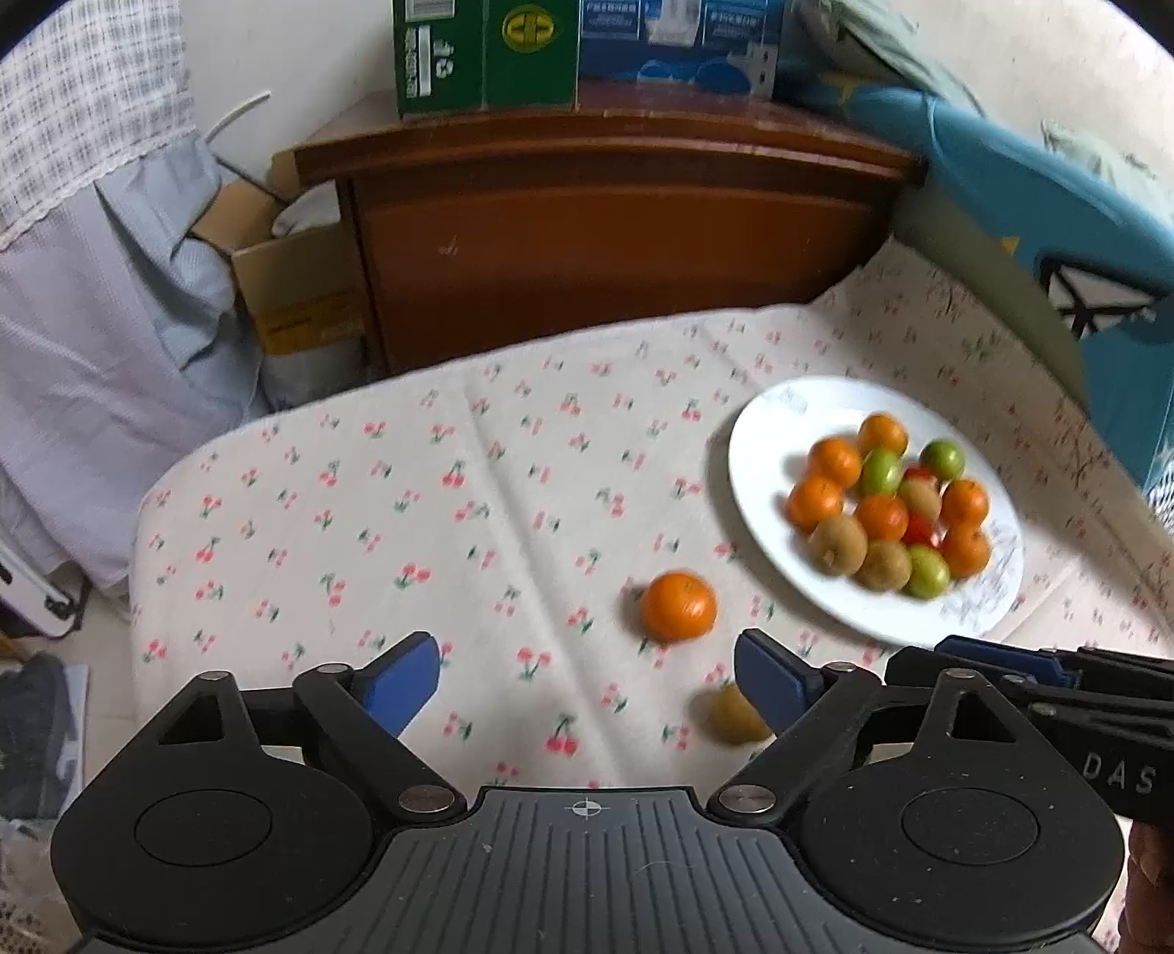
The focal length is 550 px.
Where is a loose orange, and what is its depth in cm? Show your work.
Location: (678, 607)
Endpoints: (639, 612), (717, 601)
Size in the image = √((717 − 639)² + (612 − 601)²) = 79 px
True size ≈ 3.5 cm
Distance = focal length × true size ÷ size in the image = 550 × 3.5 ÷ 79 = 24.4 cm
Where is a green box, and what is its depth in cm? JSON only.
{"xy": [483, 52], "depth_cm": 24.2}
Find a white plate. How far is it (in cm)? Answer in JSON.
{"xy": [771, 439], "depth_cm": 31.9}
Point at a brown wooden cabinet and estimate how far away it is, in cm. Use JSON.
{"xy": [608, 227], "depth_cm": 36.8}
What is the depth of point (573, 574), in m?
0.264
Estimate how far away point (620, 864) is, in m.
0.050
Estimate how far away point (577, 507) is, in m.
0.289
